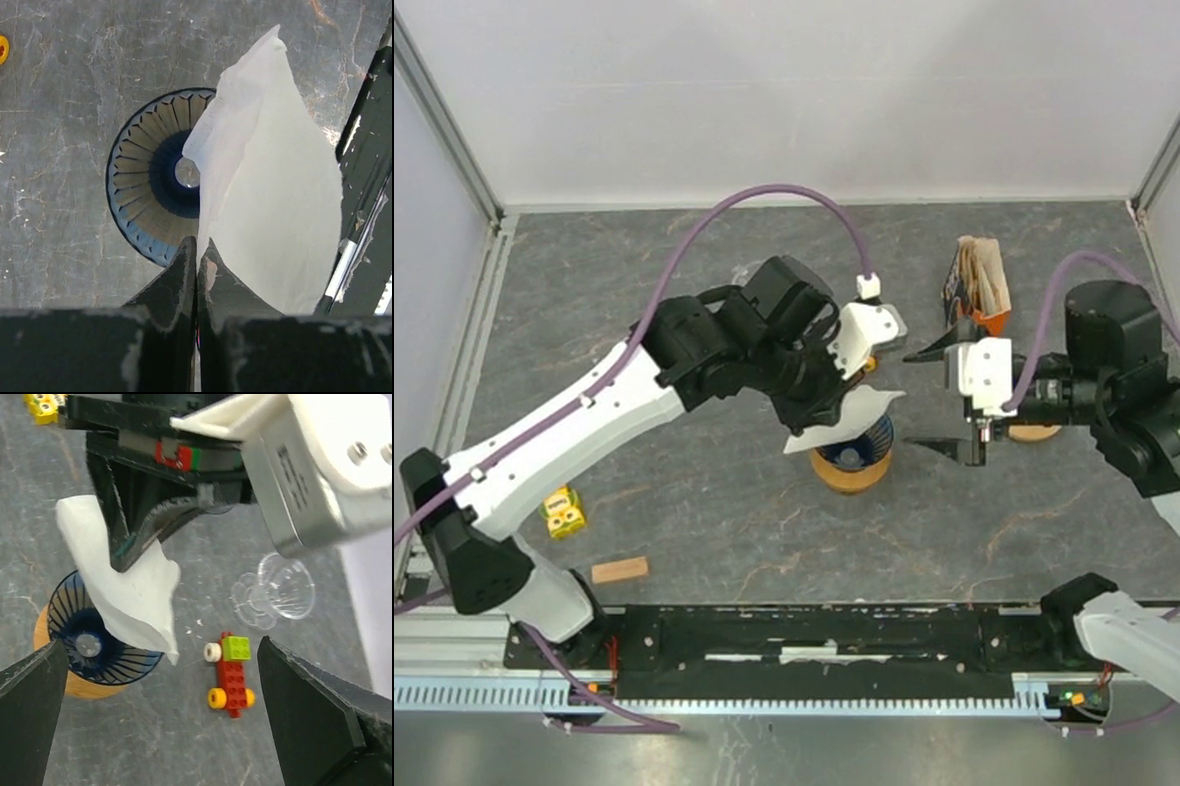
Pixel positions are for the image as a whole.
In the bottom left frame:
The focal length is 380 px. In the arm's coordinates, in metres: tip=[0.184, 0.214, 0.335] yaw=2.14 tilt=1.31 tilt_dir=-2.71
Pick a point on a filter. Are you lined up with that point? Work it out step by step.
Filter: at (128, 587)
Where the gripper would land if lowered straight down: (37, 719)
Gap right in the image ≈ 0.014 m
Gap up in the image ≈ 0.062 m
Image right, in the arm's axes = (cos(yaw), sin(yaw)) = (cos(2.14), sin(2.14)) = (-0.539, 0.842)
Image up, in the arm's axes = (-sin(yaw), cos(yaw)) = (-0.842, -0.539)
Move = gap right × image right + gap up × image up = 0.014 × (-0.539, 0.842) + 0.062 × (-0.842, -0.539) = (-0.060, -0.022) m
Goal = tip + move = (0.184, 0.214) + (-0.060, -0.022) = (0.124, 0.192) m
Length of the move = √((-0.060)² + (-0.022)²) = 0.064 m
Lined up (within 0.02 m)? 0.064 ≥ 0.02, so no
